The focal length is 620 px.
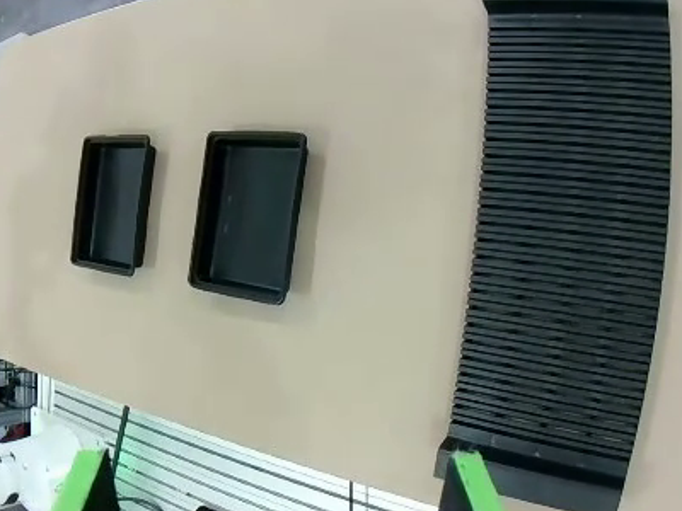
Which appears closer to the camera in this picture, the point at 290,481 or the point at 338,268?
the point at 338,268

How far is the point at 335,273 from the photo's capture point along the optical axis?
0.661 m

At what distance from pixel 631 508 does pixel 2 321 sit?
1.014 meters

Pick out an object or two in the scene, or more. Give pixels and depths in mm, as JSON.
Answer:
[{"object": "long black ribbed rack", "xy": [570, 229], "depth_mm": 523}]

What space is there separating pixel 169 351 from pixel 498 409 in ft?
1.434

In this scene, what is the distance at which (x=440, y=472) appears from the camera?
54.1 cm

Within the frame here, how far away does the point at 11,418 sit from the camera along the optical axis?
81.12 inches

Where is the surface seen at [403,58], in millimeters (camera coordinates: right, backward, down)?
(69, -628, -210)

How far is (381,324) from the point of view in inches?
24.92

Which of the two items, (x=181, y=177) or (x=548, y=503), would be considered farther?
(x=181, y=177)

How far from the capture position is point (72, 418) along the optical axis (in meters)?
1.078

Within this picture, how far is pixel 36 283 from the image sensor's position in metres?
0.924

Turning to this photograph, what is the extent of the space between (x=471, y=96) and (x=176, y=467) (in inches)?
29.06

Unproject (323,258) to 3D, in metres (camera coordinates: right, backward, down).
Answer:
(-0.019, -0.669, 0.003)

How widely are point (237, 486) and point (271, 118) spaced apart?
1.803ft

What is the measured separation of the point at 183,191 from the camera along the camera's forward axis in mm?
768

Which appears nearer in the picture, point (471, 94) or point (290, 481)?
point (471, 94)

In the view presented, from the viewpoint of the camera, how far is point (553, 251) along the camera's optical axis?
1.740 feet
